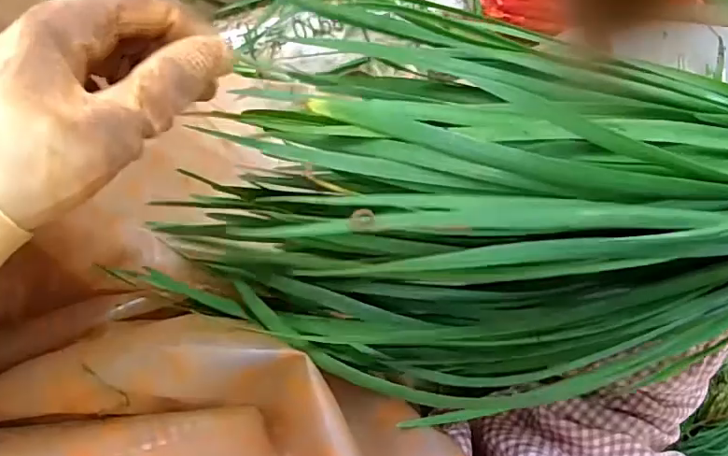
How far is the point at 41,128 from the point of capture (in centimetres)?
15.3

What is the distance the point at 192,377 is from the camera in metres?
0.219

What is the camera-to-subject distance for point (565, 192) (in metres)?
0.188

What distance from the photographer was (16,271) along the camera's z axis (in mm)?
249

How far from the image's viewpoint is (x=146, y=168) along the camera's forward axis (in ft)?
1.099

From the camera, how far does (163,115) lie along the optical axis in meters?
0.184

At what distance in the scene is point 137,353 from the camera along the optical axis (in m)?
0.213

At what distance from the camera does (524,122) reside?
200mm
